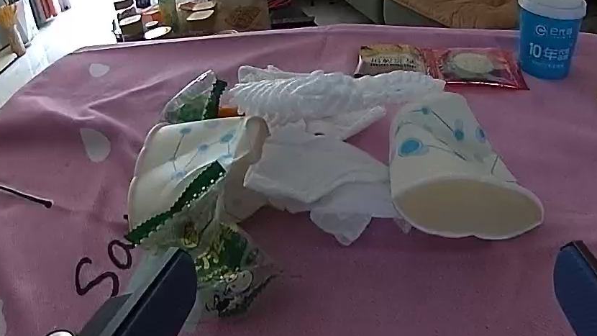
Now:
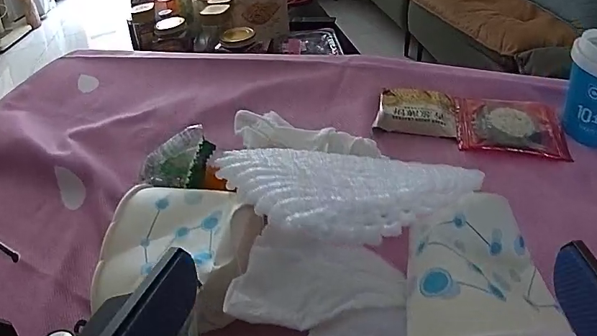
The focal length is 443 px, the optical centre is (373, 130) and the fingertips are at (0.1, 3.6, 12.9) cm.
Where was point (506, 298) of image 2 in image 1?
[470, 162]
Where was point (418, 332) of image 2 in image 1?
[399, 179]
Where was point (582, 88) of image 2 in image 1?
[530, 27]
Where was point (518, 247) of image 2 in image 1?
[479, 137]
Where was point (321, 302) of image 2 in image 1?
[321, 182]
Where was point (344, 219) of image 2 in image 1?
[334, 105]
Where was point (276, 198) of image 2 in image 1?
[282, 97]
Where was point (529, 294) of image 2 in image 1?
[492, 171]
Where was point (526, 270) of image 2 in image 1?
[489, 156]
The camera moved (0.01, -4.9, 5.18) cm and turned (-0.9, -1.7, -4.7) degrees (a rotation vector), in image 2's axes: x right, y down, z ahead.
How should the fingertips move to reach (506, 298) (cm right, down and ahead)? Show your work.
Same point in image 1: (470, 162)
Lens distortion: too large to triangulate
Depth ≈ 15.7 cm
Right of the camera ≈ 5.2 cm
Down from the camera ≈ 6.5 cm
Offset = (right, down, depth) - fingertips = (5.2, 6.5, 15.7) - (0.1, 3.6, 12.9) = (5.1, 2.9, 2.8) cm
Would the fingertips close on that exact spot? no
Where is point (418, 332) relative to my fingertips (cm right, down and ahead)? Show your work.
Same point in image 1: (399, 179)
Lens distortion: too large to triangulate
Depth ≈ 14.0 cm
Right of the camera ≈ 1.5 cm
Down from the camera ≈ 6.9 cm
Offset = (right, down, depth) - fingertips = (1.5, 6.9, 14.0) - (0.1, 3.6, 12.9) = (1.4, 3.3, 1.1) cm
Would the fingertips close on that exact spot? no
